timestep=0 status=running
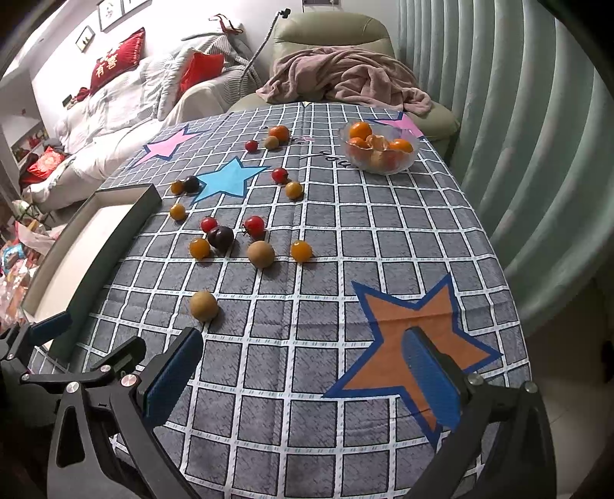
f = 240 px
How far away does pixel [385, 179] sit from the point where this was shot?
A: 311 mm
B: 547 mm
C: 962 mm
A
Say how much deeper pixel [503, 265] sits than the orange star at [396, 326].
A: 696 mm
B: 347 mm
B
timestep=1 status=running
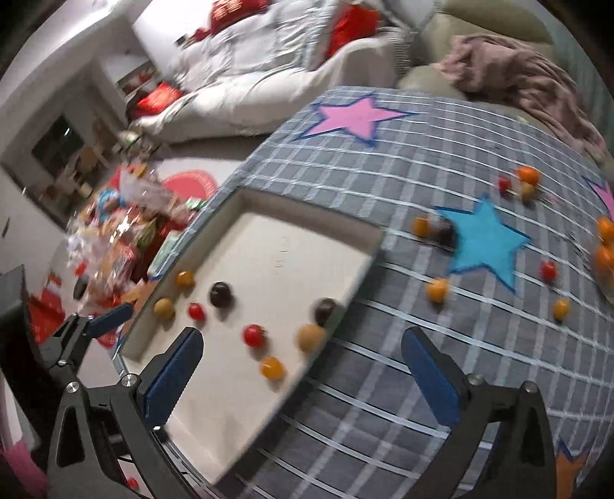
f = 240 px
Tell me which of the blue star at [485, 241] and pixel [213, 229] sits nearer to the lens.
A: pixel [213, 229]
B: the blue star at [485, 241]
B
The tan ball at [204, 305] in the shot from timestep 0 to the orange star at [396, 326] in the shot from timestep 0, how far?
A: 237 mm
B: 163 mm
B
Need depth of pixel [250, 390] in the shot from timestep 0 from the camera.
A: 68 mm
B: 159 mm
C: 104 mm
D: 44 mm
B
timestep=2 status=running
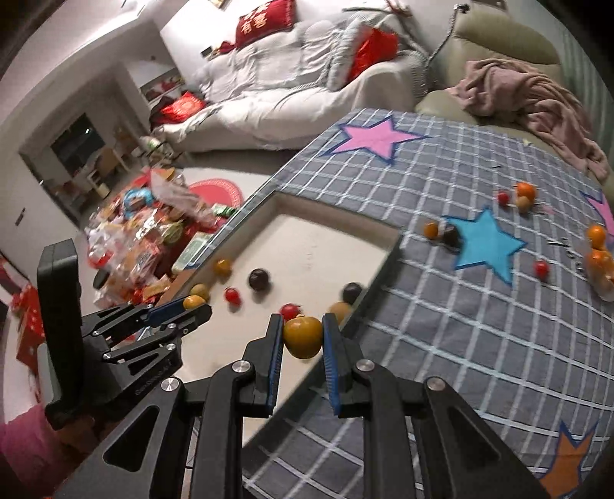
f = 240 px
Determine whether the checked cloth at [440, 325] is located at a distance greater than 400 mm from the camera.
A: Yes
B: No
B
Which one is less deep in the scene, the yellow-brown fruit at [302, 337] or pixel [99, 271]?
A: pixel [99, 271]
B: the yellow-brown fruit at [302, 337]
B
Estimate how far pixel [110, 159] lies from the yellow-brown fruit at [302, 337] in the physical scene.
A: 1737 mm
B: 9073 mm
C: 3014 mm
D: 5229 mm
D
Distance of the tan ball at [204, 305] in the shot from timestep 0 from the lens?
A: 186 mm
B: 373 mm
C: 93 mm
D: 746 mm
A
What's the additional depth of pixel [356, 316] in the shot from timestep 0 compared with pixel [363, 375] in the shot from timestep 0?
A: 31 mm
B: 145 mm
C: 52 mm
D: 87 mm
A
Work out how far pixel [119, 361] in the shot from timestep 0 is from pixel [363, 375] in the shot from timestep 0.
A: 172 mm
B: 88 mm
A
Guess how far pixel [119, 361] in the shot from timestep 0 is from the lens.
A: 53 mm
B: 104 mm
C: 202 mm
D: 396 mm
B
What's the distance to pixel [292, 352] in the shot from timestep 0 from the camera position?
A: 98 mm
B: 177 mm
B
